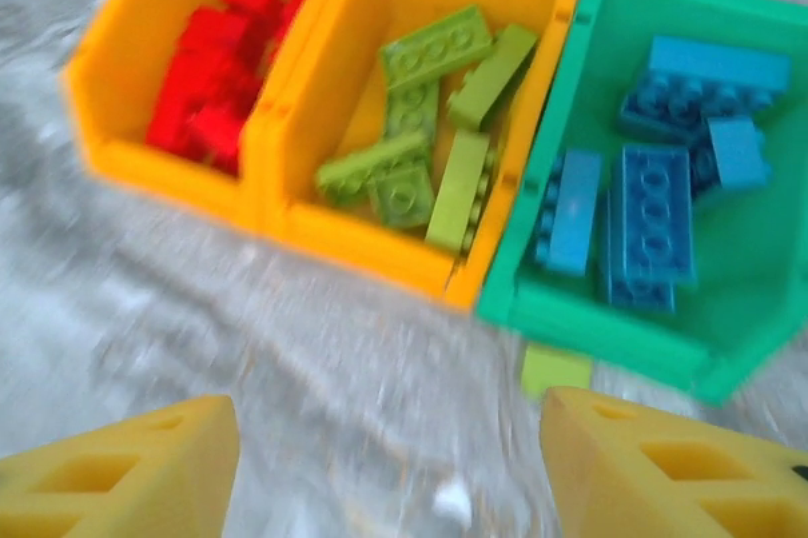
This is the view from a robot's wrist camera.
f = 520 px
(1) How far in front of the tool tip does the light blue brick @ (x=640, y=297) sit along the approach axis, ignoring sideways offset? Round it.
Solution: Something like 6 inches.
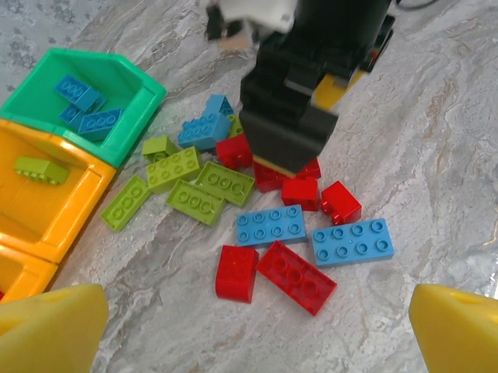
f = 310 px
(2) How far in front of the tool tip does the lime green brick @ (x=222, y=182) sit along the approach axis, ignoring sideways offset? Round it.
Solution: Something like 9 inches.
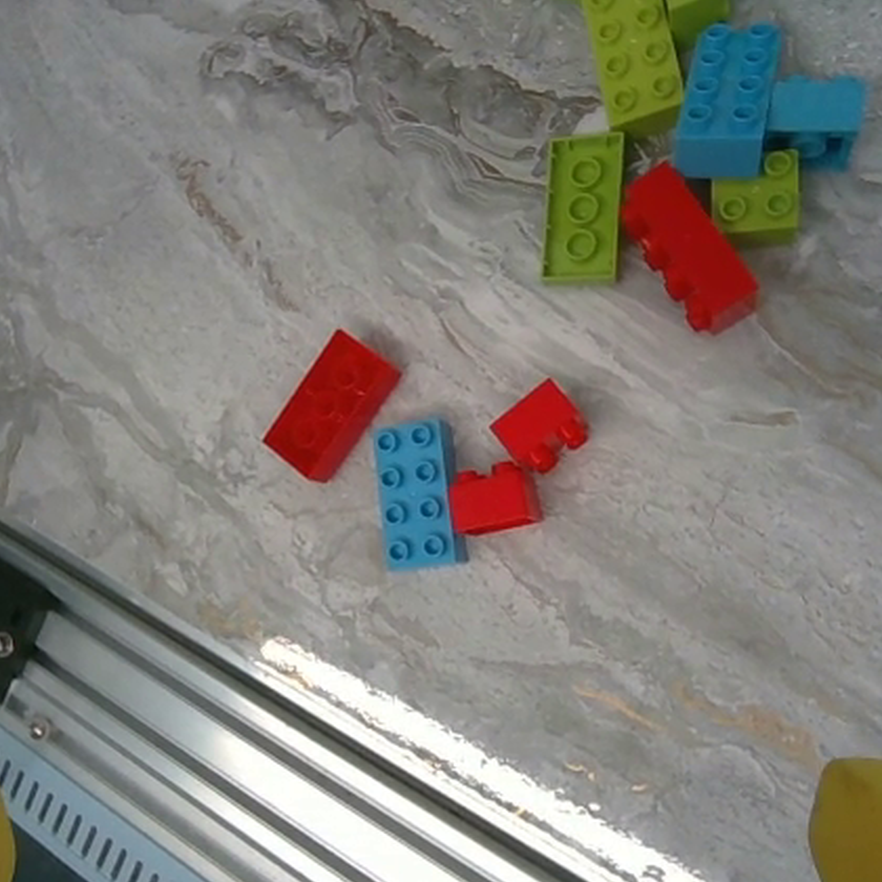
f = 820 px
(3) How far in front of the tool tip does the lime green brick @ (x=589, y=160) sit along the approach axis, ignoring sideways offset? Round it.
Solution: Something like 12 inches.
